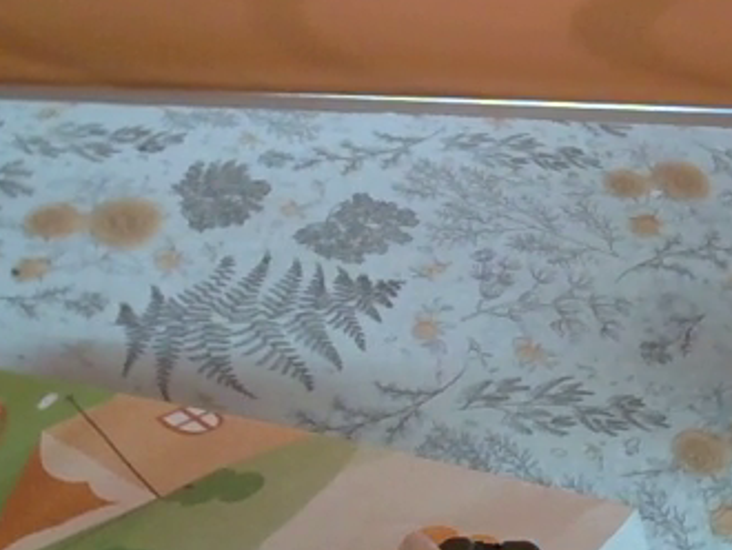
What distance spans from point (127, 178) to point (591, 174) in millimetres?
297

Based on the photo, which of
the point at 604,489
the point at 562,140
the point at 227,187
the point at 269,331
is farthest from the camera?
the point at 562,140

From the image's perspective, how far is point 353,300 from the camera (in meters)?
0.49

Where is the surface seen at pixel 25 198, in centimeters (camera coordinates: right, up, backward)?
(-20.1, 4.6, -54.3)

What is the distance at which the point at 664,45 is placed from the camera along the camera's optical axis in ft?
2.01

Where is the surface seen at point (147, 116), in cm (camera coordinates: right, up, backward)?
(-14.3, 10.5, -59.7)

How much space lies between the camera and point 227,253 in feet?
1.69

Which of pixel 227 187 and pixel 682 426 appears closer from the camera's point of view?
pixel 682 426

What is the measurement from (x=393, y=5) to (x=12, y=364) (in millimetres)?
332

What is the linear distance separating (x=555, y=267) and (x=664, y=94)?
0.22 meters

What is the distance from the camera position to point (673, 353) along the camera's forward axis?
469mm

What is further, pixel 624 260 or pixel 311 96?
pixel 311 96

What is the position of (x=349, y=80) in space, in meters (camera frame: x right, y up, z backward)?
(-0.011, 0.141, -0.638)

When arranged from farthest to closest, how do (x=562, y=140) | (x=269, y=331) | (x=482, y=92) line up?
(x=482, y=92)
(x=562, y=140)
(x=269, y=331)

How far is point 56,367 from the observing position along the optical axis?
0.46 meters

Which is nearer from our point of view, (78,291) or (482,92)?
(78,291)

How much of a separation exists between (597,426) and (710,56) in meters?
0.33

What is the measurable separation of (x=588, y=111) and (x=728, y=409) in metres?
0.27

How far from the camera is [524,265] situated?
0.51 meters

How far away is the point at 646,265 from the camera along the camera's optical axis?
51.4cm

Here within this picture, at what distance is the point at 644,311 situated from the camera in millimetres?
490

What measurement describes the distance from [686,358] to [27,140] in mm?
428

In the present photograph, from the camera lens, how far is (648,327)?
0.48 metres
